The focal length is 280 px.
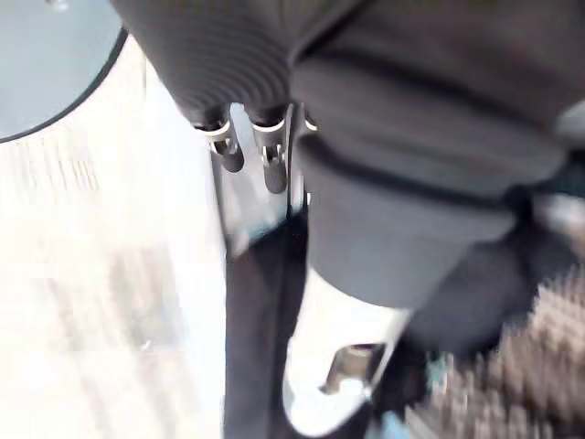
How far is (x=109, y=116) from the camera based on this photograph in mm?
162

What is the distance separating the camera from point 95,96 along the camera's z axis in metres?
0.161

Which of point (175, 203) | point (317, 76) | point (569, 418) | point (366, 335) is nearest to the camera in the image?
point (317, 76)

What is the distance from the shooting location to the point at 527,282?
0.087m

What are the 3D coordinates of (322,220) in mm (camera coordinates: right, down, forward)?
(5, -3, 63)

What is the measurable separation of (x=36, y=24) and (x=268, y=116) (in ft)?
0.442

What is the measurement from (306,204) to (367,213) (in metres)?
0.117

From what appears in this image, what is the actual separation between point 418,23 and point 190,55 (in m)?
0.046

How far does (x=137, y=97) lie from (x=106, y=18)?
1.37 inches

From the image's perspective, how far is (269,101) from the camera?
0.227 ft

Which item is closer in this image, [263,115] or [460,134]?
[460,134]

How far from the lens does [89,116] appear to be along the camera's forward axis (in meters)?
0.166

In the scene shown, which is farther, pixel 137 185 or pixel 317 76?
pixel 137 185

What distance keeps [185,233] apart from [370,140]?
15.5 centimetres

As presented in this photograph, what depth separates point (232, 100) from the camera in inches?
3.03

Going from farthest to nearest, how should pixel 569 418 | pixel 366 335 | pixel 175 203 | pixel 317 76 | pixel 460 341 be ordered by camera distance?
pixel 175 203 → pixel 460 341 → pixel 569 418 → pixel 366 335 → pixel 317 76

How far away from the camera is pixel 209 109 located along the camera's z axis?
0.092 metres

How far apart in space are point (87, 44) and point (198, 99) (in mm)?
118

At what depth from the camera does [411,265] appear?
2.38 inches

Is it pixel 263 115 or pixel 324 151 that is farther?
pixel 263 115

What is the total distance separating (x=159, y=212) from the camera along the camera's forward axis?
0.178 m

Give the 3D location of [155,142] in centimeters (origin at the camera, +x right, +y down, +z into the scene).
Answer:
(-8.1, -5.3, 16.2)

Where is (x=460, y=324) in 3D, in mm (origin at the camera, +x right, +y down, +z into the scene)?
(69, 38, 124)
